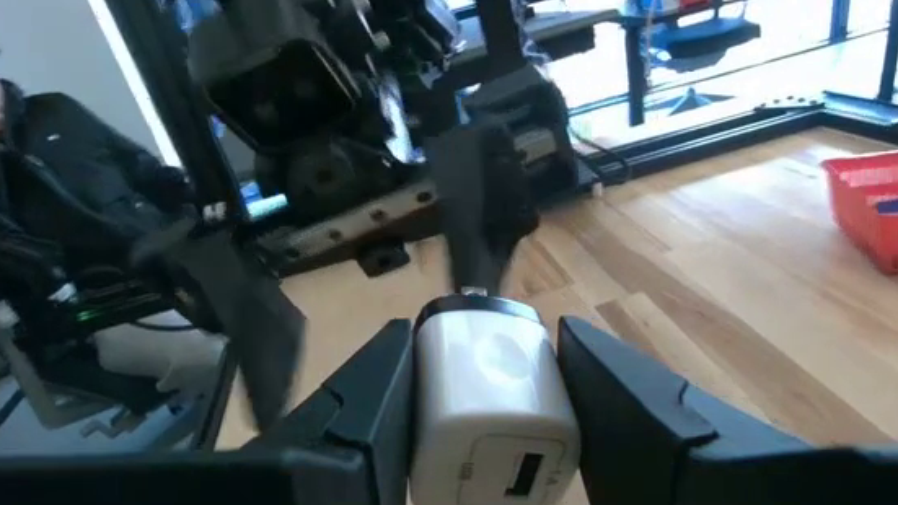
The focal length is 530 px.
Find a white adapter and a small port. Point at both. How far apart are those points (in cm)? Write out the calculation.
White adapter: pixel (494, 429), depth ≈ 8.4 cm
Small port: pixel (520, 489), depth ≈ 9.1 cm
Difference across the image ≈ 1.4 cm
Depth difference = 9.1 - 8.4 = 0.7 cm
Distance = √(difference across the image² + depth difference²) = √(1.4² + 0.7²) = 1.6 cm
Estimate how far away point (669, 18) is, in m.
2.236
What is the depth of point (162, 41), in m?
0.509
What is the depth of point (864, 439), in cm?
28.6
